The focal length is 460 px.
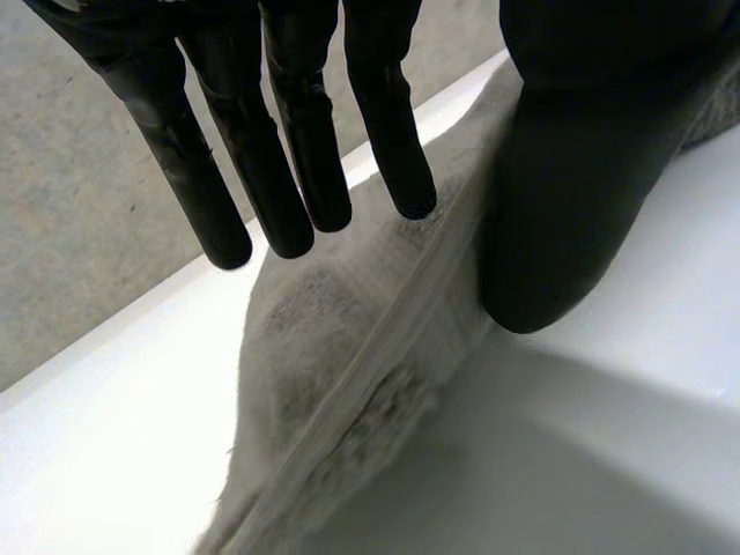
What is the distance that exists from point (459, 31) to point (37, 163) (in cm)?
66.4

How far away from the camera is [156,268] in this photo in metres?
0.620

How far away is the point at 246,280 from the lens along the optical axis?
0.520 meters

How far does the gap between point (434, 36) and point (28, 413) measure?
77.6 cm

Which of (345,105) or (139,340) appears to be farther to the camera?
(345,105)

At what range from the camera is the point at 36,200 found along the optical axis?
0.548 metres

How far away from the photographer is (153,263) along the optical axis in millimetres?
618

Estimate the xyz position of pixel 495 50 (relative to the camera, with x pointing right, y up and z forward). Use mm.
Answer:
(224, 417, 813)

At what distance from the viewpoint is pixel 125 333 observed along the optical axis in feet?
1.781

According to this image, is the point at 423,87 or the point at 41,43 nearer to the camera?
the point at 41,43

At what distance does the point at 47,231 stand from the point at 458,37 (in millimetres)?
691

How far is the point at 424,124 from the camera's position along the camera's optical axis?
668 mm

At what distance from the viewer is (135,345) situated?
0.507 m

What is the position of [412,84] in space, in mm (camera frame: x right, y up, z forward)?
(69, 329, 756)

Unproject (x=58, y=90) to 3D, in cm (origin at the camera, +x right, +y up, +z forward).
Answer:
(-37.6, 22.9, 54.0)

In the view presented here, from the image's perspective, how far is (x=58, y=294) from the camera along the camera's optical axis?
573mm

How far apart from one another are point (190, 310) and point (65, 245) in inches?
7.88

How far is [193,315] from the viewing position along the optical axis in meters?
0.508

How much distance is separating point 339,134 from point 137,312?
39.0 cm

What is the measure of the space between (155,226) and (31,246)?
0.467 ft
